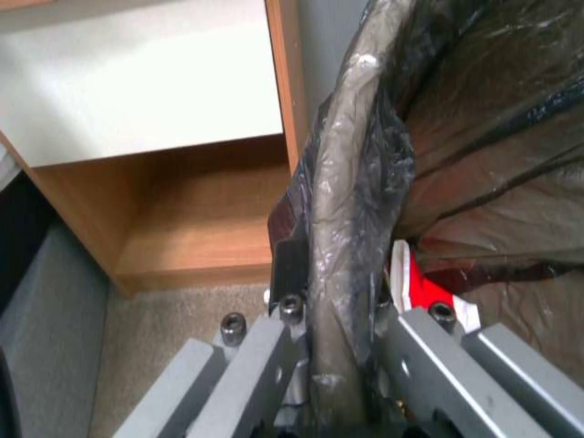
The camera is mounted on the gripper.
Q1. Tell me how far into the scene the point at x=126, y=307 sits, measured from the camera.
A1. 63.9 cm

Q2. Which of the point at x=95, y=212 and the point at x=277, y=179 is at the greater distance from the camera?
A2. The point at x=277, y=179

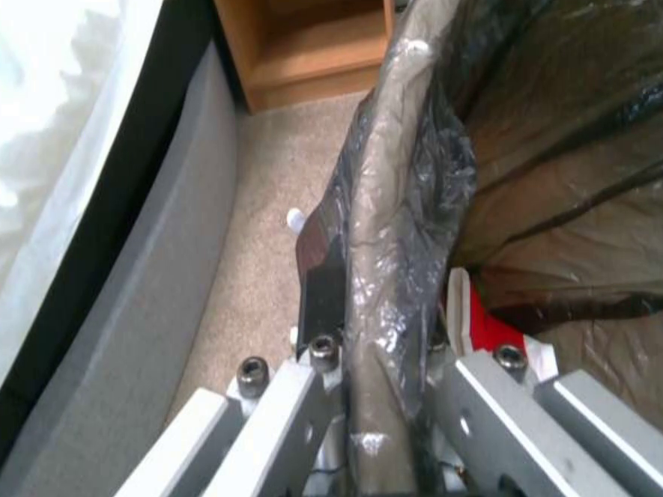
Q3. Tell me how far into the scene the point at x=135, y=46 sits, measured from the camera.
A3. 50.1 cm

Q4. Which of the point at x=100, y=281 and the point at x=162, y=154 is at the greater distance from the camera?
A4. The point at x=162, y=154

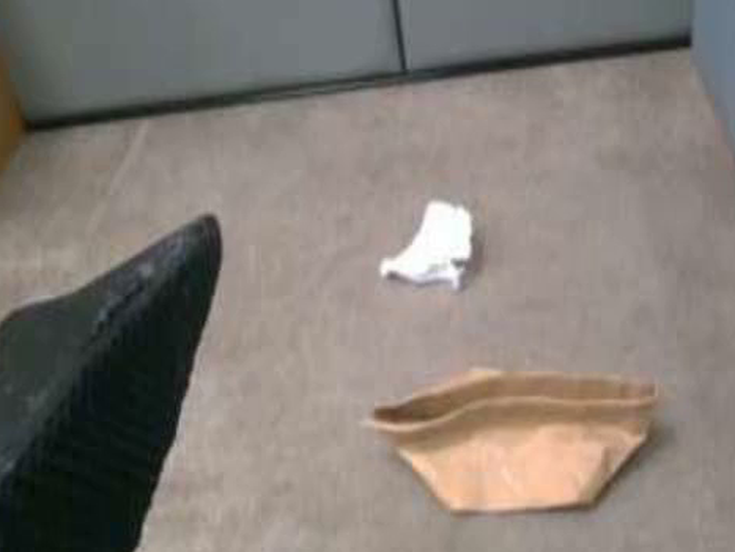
Q5. Tell me how far into the scene the point at x=609, y=49 sits, measured from the camera.
A5. 108.6 cm

Q6. Which of the point at x=480, y=52 and the point at x=405, y=187 is at the greater distance from the camera?
A6. The point at x=480, y=52

